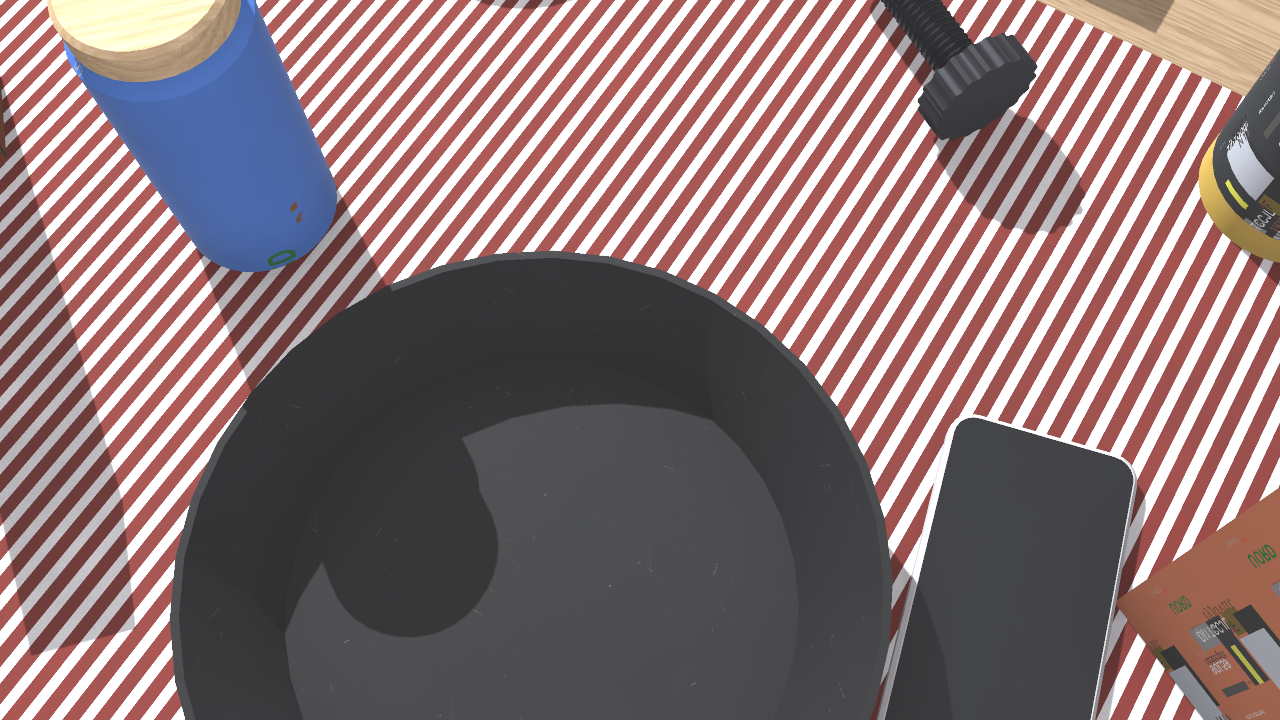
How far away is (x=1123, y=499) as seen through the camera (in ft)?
1.557

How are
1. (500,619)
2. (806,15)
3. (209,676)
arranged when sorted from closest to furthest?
(209,676) → (500,619) → (806,15)

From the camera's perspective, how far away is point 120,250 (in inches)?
20.91

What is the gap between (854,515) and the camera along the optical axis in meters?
0.444

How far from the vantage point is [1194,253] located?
524mm

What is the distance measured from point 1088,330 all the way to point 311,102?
13.35 inches

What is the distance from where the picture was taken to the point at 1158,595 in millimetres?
434

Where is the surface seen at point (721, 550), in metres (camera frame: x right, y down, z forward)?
(0.030, 0.070, 0.473)

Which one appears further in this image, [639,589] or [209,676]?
[639,589]

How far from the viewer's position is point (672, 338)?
48.5 cm

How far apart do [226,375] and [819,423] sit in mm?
233

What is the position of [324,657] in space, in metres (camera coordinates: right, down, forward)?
(-0.113, 0.106, 0.460)

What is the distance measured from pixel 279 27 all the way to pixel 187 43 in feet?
0.607

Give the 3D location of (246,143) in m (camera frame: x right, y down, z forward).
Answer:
(-0.137, -0.075, 0.448)

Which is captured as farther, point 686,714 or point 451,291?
point 451,291

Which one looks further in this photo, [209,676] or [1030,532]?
[1030,532]

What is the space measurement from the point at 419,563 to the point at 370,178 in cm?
17.0

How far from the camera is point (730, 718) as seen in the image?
17.70 inches

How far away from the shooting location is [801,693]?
1.456 feet

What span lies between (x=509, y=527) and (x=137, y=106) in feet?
0.635

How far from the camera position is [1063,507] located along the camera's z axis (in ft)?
1.554

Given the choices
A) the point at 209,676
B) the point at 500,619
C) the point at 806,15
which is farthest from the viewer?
the point at 806,15

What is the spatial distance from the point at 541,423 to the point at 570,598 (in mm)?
69
